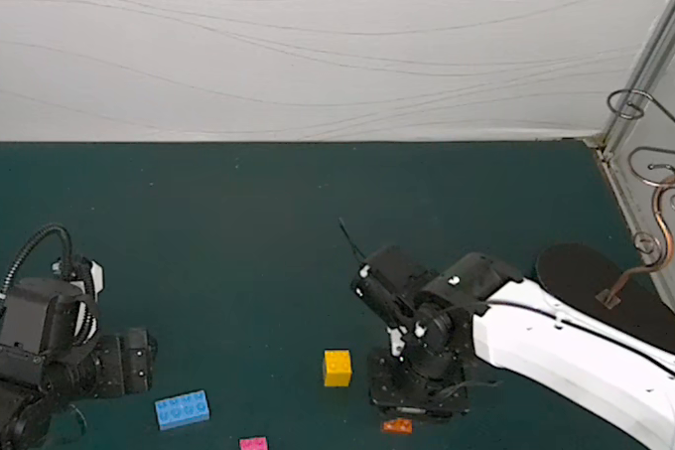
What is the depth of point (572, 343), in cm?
53.7
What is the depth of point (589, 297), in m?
1.022
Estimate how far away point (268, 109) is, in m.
1.207
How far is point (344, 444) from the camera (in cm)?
90.9
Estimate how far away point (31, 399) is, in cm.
59.0
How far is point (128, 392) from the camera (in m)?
0.735
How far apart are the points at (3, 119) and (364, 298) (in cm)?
77.9
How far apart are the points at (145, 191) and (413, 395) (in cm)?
61.5
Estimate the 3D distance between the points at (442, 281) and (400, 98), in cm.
63.6
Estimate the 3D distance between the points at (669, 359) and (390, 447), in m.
0.454
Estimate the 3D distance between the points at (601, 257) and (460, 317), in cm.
59.0
